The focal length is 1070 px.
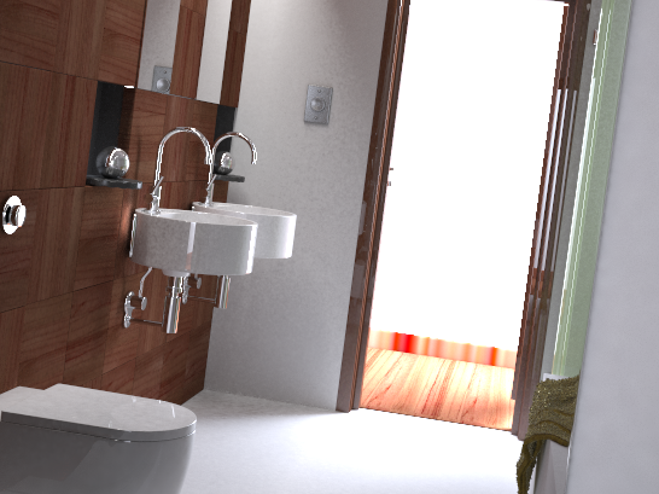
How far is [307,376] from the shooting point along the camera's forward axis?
2203 millimetres

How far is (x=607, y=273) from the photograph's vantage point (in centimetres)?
210

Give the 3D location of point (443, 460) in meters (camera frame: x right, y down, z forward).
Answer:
(0.23, 0.43, 2.17)

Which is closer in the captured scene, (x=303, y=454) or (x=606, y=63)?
(x=606, y=63)

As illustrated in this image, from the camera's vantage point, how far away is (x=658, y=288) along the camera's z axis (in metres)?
2.08

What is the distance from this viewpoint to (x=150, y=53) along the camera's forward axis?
7.26 ft

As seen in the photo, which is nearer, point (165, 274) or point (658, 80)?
point (658, 80)

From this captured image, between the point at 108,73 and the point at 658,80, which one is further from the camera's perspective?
the point at 108,73

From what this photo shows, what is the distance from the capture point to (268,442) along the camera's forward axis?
2229mm

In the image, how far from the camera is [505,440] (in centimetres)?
214

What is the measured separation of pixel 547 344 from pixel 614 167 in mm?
376

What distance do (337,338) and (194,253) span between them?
0.34 meters

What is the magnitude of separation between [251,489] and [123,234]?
59cm

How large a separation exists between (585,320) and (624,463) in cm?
30

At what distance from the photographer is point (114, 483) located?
7.53 ft

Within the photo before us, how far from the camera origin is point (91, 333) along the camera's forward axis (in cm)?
228

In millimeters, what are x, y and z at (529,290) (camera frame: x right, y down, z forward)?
(396, 86, 2109)

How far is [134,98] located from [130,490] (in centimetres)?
82

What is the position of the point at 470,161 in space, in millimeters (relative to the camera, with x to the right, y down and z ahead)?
(280, -170, 2110)

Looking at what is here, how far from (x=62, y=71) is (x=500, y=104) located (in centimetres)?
91

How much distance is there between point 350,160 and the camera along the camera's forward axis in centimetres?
215
